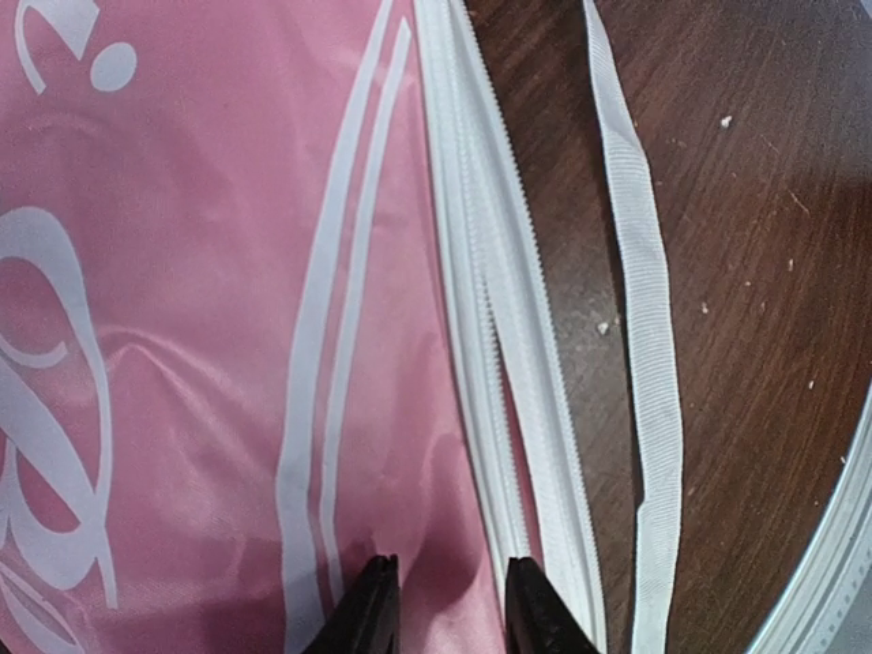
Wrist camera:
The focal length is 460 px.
finger-to-white strap seen at (643, 258) gap (metres) ... 0.10
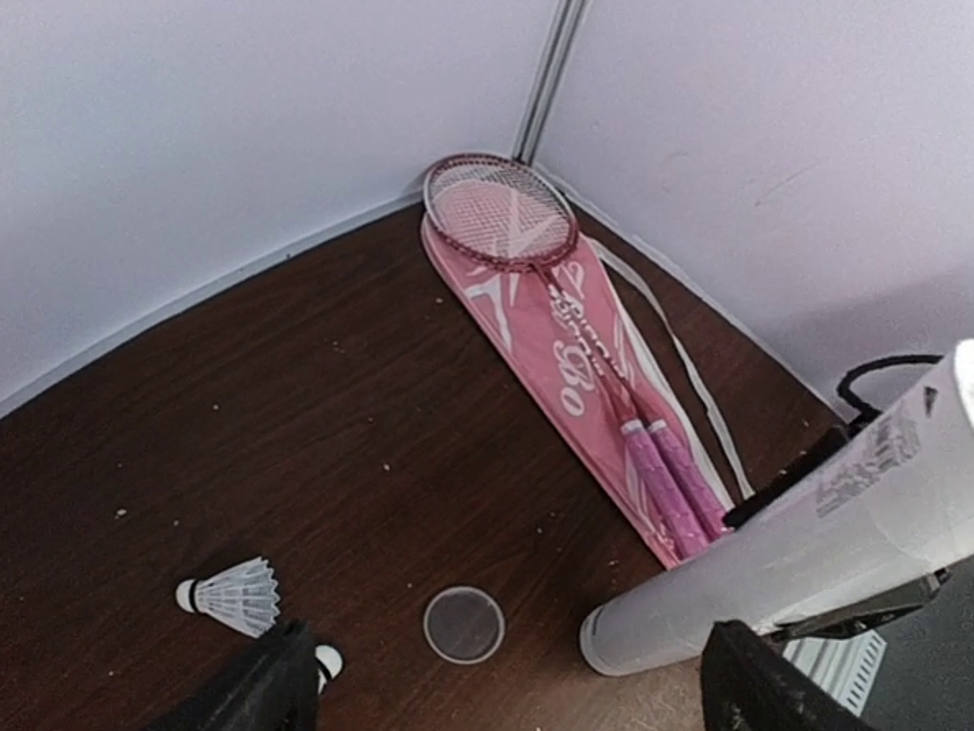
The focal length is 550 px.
finger-to-white shuttlecock seen at (240, 598) gap (metres) ... 0.34
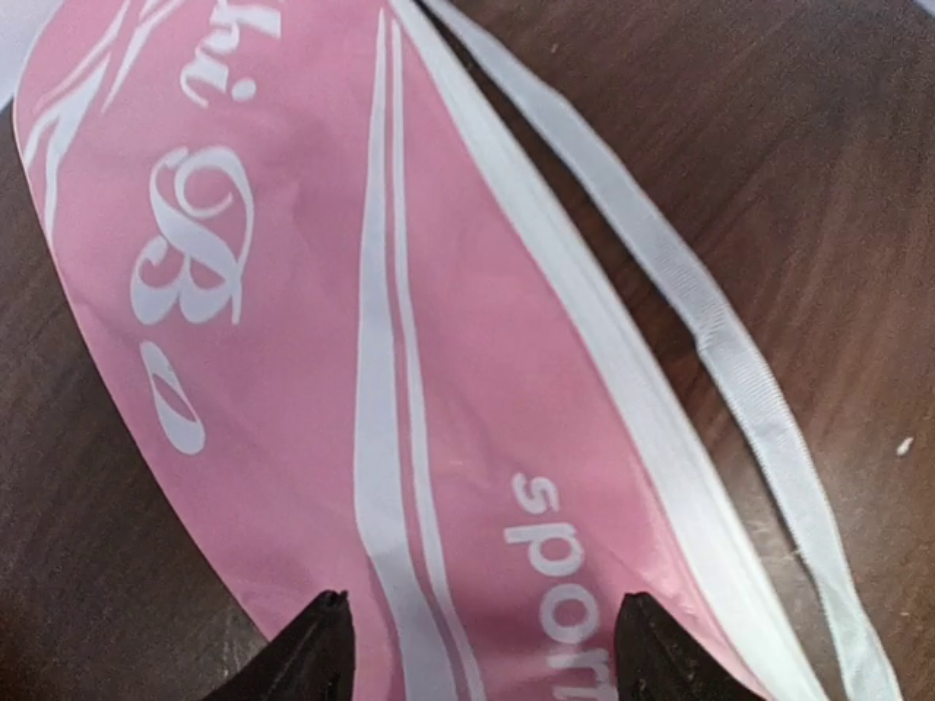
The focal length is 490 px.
finger-to-white strap seen at (728, 354) gap (metres) ... 0.11
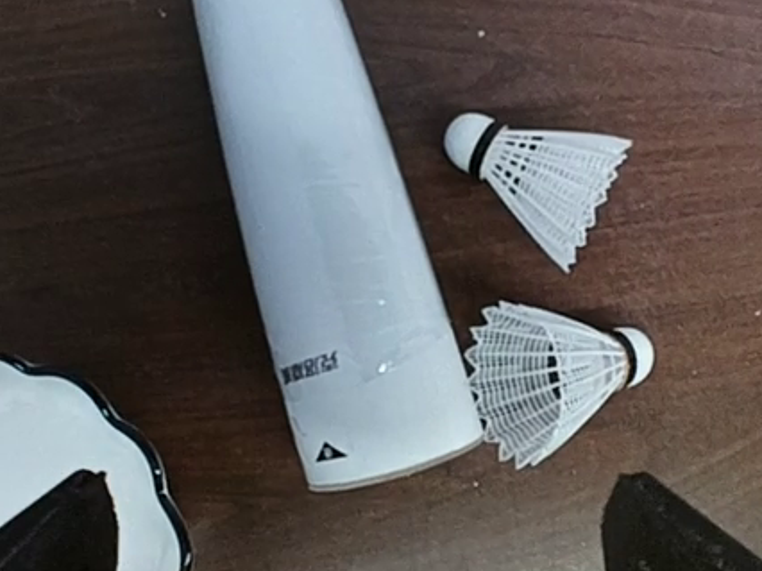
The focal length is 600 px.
finger-to-long white tube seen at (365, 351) gap (metres) ... 0.10
